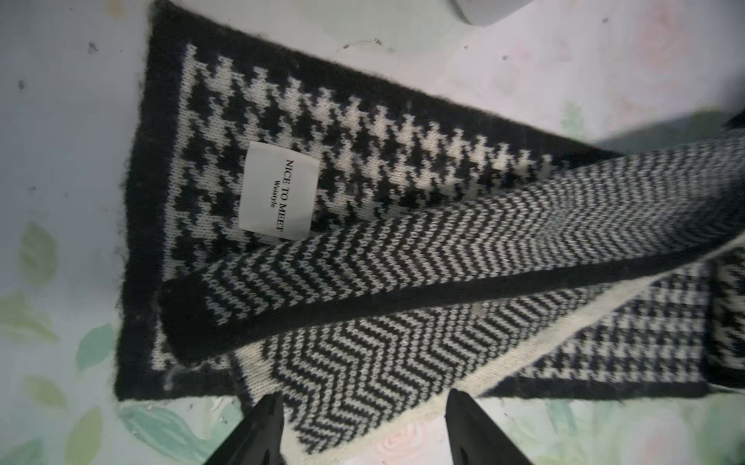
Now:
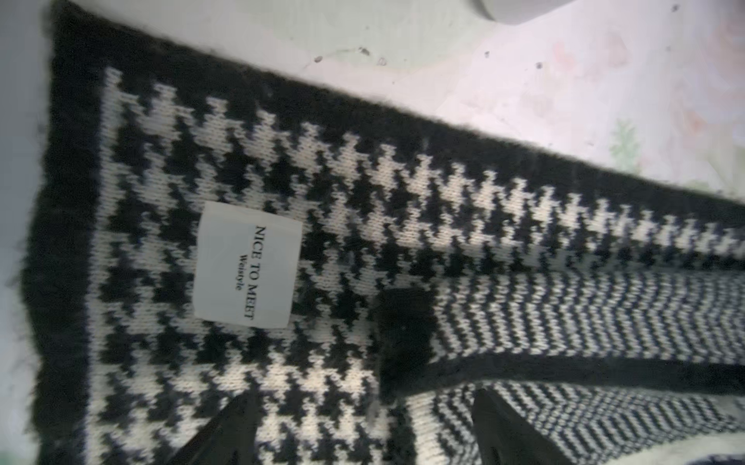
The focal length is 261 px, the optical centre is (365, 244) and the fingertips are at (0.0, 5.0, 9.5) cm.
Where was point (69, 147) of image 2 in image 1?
[158, 98]
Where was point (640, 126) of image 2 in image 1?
[583, 105]
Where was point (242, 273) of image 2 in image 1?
[275, 195]
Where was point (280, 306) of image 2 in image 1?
[302, 222]
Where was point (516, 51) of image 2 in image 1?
[488, 46]
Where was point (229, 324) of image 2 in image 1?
[264, 235]
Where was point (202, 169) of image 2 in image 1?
[248, 117]
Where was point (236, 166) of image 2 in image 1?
[272, 117]
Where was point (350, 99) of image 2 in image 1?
[354, 71]
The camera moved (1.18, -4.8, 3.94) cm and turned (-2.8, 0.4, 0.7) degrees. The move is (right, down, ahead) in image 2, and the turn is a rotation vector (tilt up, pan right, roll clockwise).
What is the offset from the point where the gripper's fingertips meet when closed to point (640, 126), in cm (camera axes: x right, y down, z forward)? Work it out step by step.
Same point in image 1: (583, 105)
Lens distortion: small, but non-square pixels can throw off triangulation
Estimated depth ≈ 15.0 cm
Right of the camera ≈ 15.8 cm
Down from the camera ≈ -6.5 cm
Offset = (right, down, depth) - fingertips = (15.8, -6.5, 15.0) - (0.0, 5.0, 9.5) = (15.8, -11.5, 5.5) cm
Is that point where the fingertips would close? no
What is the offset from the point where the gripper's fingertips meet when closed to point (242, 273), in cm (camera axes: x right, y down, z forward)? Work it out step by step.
Same point in image 1: (275, 195)
Lens distortion: small
Without the rotation = (275, 195) rotated by (2.8, -0.4, -0.7) degrees = (271, 183)
Shift in y = 183 - 273 = -90 px
Pixels from centre = 183 - 244 = -61 px
Depth = (focal length · move down - pixels from centre · move ahead) / shift = (261 · (-4.8) - (-61) · 3.94) / (-90) = (-1252.8 - (-240.34)) / (-90) = -1012.46 / (-90) = 11.2 cm
Right of the camera = (x - centre x) · depth / focal length = (242 - 365) · 11.2 / 261 = -5.3 cm
Down from the camera = (y - centre y) · depth / focal length = (273 - 244) · 11.2 / 261 = 1.2 cm
Offset = (right, down, depth) - fingertips = (-5.3, 1.2, 11.2) - (0.0, 5.0, 9.5) = (-5.3, -3.8, 1.7) cm
Is that point where the fingertips would close? no
